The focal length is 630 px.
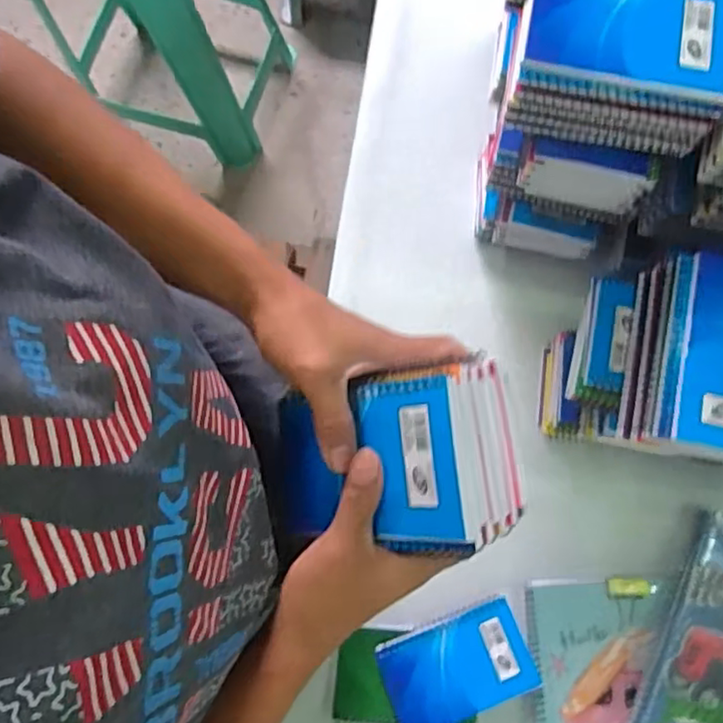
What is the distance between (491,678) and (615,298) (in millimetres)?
353

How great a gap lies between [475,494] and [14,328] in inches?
8.27

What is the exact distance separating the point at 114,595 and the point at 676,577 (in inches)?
20.38

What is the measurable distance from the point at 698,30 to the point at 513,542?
444 mm

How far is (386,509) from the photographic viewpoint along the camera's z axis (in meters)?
0.332

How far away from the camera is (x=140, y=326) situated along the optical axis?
255mm

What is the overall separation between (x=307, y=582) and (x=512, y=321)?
40.6 cm

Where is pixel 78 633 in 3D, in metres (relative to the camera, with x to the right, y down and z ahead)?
(-0.092, 0.090, 0.215)

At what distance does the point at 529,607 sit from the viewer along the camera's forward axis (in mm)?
575

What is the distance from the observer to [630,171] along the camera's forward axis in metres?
0.431

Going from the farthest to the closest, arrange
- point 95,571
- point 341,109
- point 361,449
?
point 341,109
point 361,449
point 95,571

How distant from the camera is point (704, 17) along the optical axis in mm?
384

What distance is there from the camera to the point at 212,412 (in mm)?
296

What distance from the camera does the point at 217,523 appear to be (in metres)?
0.294

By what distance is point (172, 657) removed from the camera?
0.253 meters

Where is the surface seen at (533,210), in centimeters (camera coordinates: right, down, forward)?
(15.7, -13.6, 55.3)

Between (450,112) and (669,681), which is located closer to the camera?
(669,681)

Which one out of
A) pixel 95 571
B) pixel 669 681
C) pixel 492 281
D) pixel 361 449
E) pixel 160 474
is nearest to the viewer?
pixel 95 571

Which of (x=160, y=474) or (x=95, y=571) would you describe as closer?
(x=95, y=571)

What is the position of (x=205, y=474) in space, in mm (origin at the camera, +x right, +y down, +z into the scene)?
(-68, 50, 285)

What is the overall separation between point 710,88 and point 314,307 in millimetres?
284

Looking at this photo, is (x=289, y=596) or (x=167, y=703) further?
(x=289, y=596)

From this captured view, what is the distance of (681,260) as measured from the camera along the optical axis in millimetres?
422
